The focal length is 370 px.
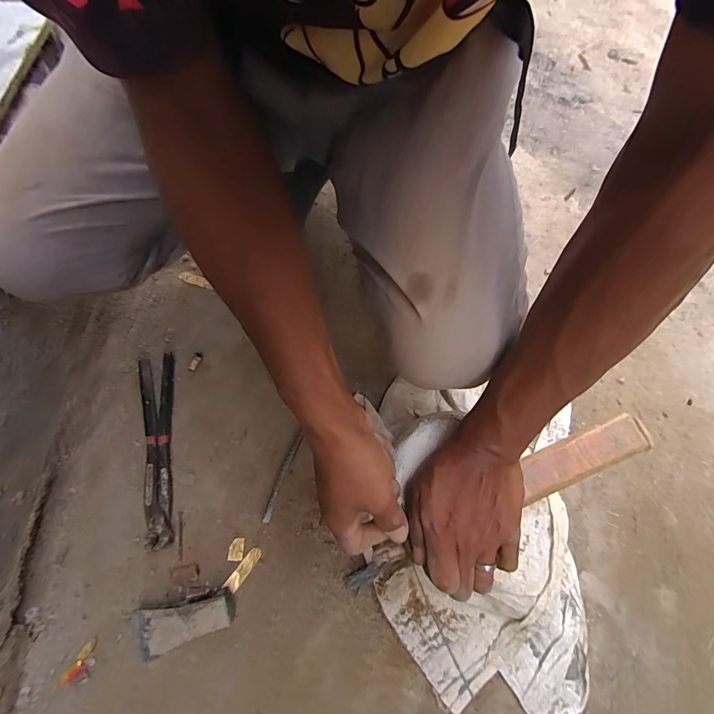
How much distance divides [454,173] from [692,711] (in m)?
0.584

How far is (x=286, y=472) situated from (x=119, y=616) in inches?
9.12

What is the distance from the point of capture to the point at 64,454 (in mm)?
449

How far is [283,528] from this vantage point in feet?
1.489

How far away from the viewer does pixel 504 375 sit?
0.274m

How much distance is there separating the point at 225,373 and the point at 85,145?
0.975 ft

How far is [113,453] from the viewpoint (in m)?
0.473

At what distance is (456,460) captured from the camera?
308mm

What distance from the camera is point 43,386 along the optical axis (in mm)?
420

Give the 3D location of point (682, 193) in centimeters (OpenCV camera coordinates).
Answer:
(14.6, -7.3, 16.7)

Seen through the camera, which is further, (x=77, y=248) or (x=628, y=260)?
(x=77, y=248)

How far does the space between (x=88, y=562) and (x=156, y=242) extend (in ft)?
1.204

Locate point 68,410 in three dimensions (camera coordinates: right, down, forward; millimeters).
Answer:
(-353, 66, 455)

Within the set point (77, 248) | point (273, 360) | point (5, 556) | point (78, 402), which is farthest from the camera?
point (78, 402)

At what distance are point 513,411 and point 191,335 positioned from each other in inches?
18.05

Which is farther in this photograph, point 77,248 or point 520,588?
point 520,588

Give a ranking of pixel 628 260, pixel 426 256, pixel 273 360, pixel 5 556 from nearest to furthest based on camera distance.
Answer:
pixel 628 260, pixel 273 360, pixel 426 256, pixel 5 556

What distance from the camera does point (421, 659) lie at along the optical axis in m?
0.400

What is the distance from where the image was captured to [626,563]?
44.4cm

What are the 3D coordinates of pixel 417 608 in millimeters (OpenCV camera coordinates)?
(68, 279, 416)

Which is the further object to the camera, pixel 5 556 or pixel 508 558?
pixel 5 556

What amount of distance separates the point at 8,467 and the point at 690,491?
0.797 metres

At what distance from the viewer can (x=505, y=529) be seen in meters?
0.298
